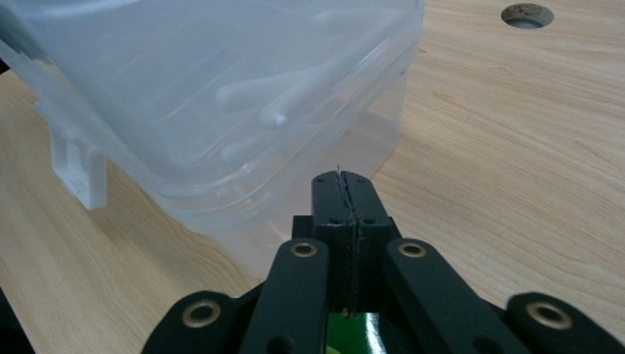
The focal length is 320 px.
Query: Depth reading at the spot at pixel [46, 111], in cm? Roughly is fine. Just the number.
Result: 21
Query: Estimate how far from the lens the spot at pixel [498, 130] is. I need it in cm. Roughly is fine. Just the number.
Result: 26
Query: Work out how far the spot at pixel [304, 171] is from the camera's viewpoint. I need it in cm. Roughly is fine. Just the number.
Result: 16
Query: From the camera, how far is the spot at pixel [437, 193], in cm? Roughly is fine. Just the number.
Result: 24
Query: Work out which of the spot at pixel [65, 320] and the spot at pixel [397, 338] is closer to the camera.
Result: spot at pixel [397, 338]
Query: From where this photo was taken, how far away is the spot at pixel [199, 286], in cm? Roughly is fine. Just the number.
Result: 23
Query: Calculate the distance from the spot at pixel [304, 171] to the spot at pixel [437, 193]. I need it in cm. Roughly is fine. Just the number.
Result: 13
